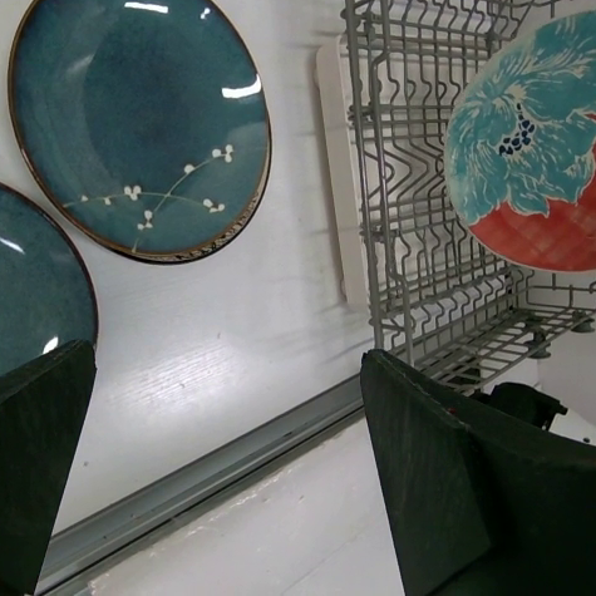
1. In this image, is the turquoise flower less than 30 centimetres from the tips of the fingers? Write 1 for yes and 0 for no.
0
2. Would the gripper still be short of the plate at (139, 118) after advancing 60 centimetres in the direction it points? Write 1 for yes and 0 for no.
0
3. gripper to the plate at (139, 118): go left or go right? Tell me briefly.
Left, as far as I can tell.
